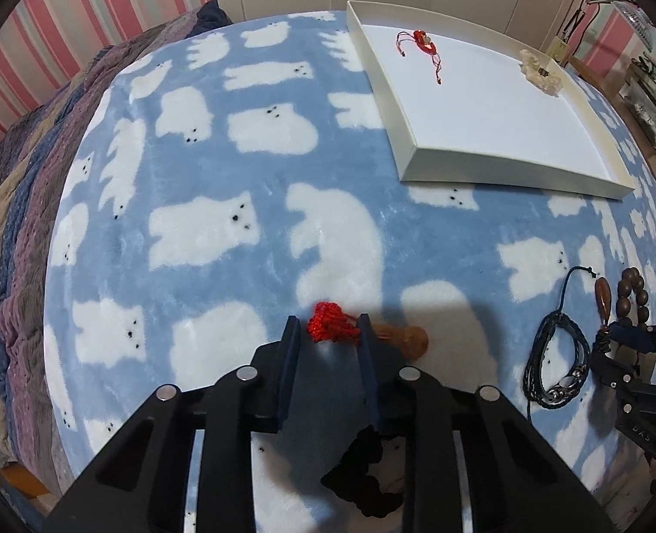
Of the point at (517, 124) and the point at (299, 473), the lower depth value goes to the point at (299, 473).
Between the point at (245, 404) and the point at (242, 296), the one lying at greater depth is the point at (242, 296).
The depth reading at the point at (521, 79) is 0.21 metres.
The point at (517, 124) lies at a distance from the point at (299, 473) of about 0.32 metres.
